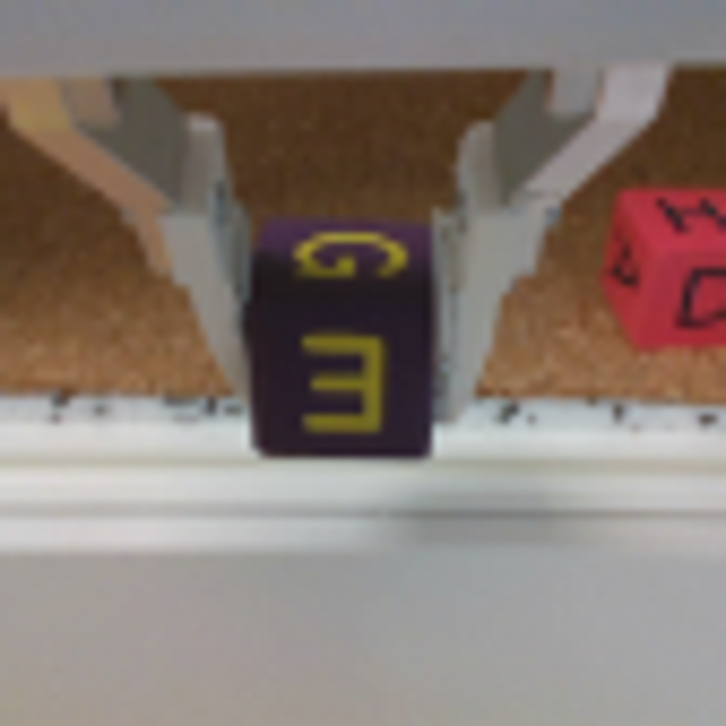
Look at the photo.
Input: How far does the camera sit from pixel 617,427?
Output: About 268 millimetres.
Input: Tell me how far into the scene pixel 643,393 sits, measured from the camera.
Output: About 266 millimetres.
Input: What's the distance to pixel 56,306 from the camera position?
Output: About 290 millimetres.
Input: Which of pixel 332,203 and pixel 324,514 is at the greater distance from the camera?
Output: Pixel 332,203.
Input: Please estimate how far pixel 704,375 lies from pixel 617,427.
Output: About 30 millimetres.
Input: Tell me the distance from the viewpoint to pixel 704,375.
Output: About 270 millimetres.
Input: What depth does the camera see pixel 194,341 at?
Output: About 277 millimetres.
